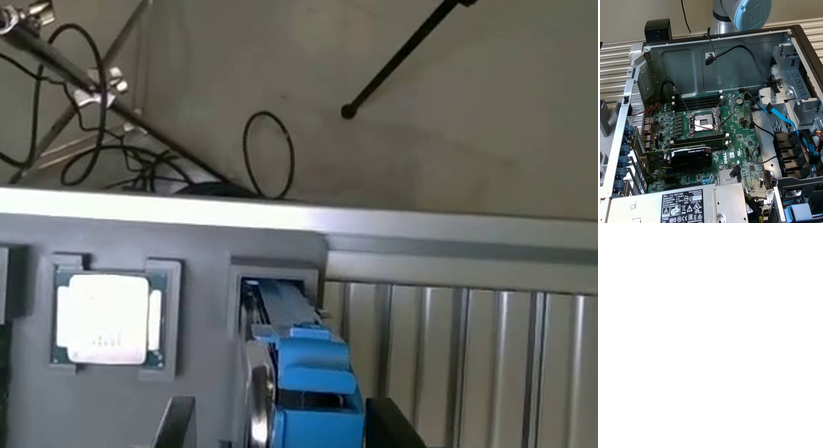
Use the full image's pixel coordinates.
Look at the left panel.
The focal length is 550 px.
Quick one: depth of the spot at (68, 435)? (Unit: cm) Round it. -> 27
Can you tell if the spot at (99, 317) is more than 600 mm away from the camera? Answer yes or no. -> no
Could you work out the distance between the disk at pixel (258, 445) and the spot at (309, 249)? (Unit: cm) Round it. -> 15
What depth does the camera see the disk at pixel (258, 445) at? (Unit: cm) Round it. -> 13
